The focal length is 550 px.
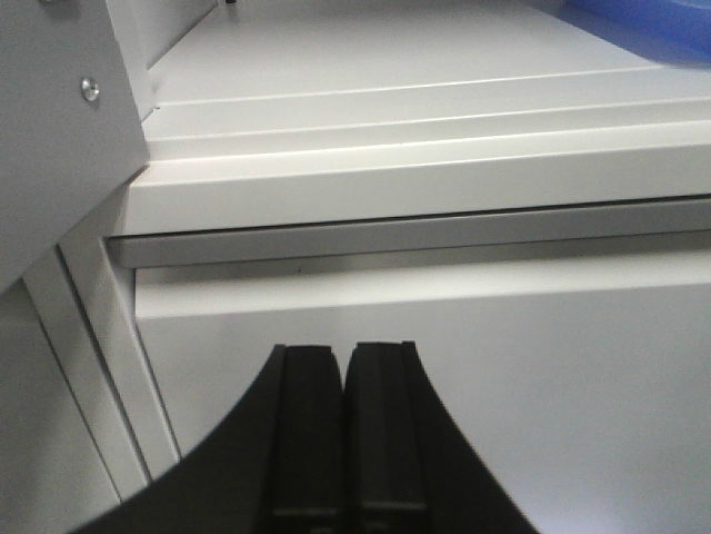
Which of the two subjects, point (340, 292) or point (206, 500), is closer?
point (206, 500)

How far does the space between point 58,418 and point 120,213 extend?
0.137m

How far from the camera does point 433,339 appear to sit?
265 millimetres

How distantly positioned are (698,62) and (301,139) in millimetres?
218

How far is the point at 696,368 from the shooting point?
0.893ft

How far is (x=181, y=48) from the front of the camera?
1.369 ft

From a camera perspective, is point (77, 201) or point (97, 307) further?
point (97, 307)

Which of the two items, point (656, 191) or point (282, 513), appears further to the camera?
point (656, 191)

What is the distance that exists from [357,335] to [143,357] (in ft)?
0.353

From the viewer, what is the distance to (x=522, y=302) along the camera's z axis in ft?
0.829

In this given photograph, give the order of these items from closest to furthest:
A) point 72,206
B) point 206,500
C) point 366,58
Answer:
1. point 206,500
2. point 72,206
3. point 366,58

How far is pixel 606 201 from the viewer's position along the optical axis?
23.5 centimetres

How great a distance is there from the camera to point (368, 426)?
0.085m

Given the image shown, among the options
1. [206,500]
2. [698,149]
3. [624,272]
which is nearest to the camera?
[206,500]

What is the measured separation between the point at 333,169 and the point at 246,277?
0.073 m

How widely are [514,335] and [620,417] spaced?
0.085 metres

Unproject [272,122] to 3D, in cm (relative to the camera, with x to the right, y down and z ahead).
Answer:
(-3.2, -5.5, 25.4)

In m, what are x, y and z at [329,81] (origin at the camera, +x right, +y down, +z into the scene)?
(-0.007, -0.091, 0.314)

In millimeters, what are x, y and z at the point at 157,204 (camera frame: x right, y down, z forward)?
(-77, -16, 230)

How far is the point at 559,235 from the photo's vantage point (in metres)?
0.238

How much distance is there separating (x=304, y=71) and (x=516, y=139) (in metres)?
0.158

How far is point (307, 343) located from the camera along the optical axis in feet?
0.859

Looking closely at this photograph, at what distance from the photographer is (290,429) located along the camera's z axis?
8.6cm
